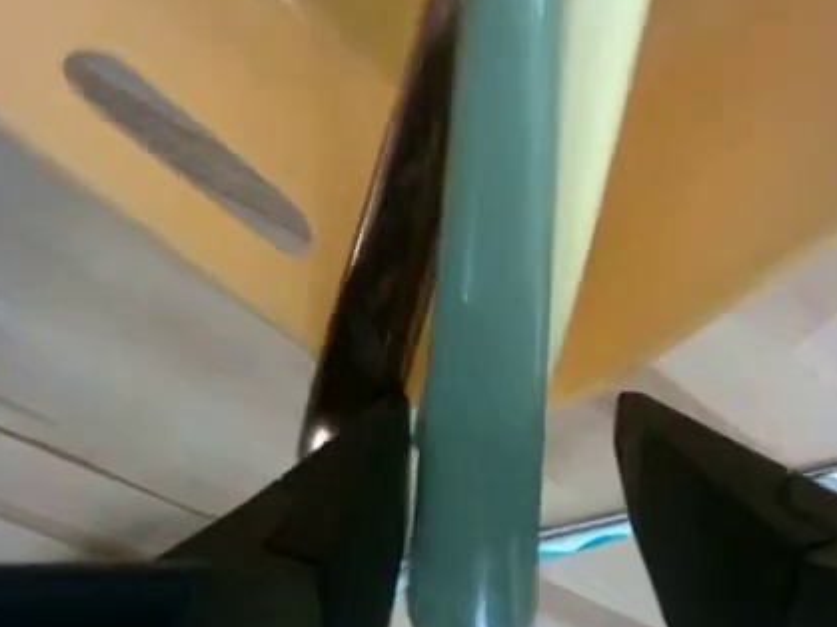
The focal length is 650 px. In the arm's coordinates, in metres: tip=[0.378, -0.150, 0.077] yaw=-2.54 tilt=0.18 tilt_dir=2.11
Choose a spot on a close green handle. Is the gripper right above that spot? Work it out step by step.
Close green handle: at (478, 322)
Spot straight below the gripper: (526, 426)
Gap right in the image ≈ -0.009 m
Gap up in the image ≈ 0.026 m
Image right, in the arm's axes = (cos(yaw), sin(yaw)) = (cos(-2.54), sin(-2.54)) = (-0.824, -0.566)
Image up, in the arm's axes = (-sin(yaw), cos(yaw)) = (0.566, -0.824)
Move = gap right × image right + gap up × image up = -0.009 × (-0.824, -0.566) + 0.026 × (0.566, -0.824) = (0.022, -0.016) m
New position = tip + move = (0.378, -0.150) + (0.022, -0.016) = (0.400, -0.166) m
Length of the move = √(0.022² + (-0.016)²) = 0.027 m
Lined up (within 0.02 m)? 0.027 ≥ 0.02, so no
